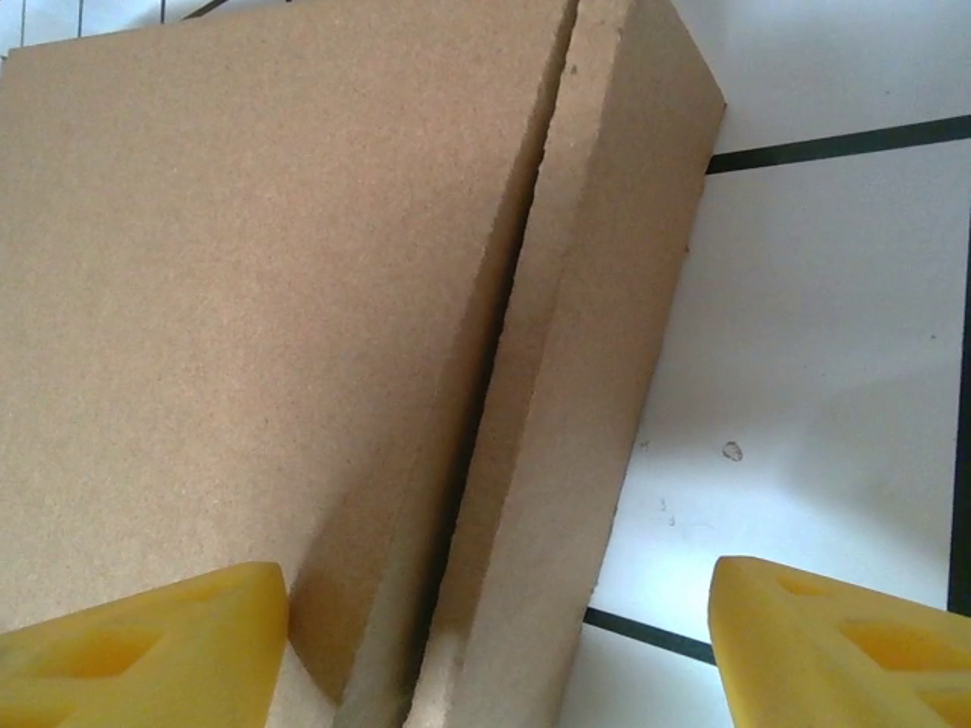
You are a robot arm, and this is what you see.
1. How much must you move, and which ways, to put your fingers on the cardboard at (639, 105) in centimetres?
right by 2.2, up by 6.8, forward by 3.4
